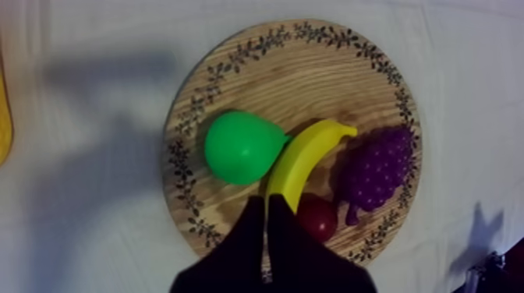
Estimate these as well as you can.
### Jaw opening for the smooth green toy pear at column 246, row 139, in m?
Approx. 0.067 m.

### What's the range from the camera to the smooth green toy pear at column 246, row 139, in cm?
Approx. 27.0 cm.

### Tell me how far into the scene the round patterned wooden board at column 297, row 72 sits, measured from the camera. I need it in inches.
Approx. 13.0 in.

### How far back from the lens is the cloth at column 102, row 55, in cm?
Approx. 28.3 cm.

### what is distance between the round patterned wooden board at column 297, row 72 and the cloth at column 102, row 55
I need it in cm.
Approx. 21.8 cm.

